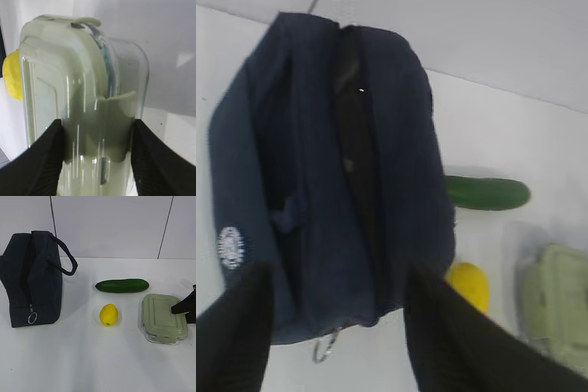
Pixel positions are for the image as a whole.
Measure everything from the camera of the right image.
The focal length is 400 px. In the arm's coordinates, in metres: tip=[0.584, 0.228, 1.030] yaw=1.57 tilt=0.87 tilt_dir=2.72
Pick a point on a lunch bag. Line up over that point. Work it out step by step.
Lunch bag: pixel (325, 188)
Where the gripper would land: (206, 329)
Error right in the picture ≈ 0.040 m
Error up in the picture ≈ 0.077 m
Picture right, in the arm's axes = (cos(yaw), sin(yaw)) = (cos(1.57), sin(1.57)) = (0.001, 1.000)
Picture up, in the arm's axes = (-sin(yaw), cos(yaw)) = (-1.000, 0.001)
Move = error right * picture right + error up * picture up = 0.040 * (0.001, 1.000) + 0.077 * (-1.000, 0.001) = (-0.077, 0.040) m
New position = tip + move = (0.584, 0.228) + (-0.077, 0.040) = (0.507, 0.268) m
Distance to move = sqrt((-0.077)^2 + 0.040^2) = 0.087 m
Lined up already (within 0.02 m)? 0.087 >= 0.02, so no
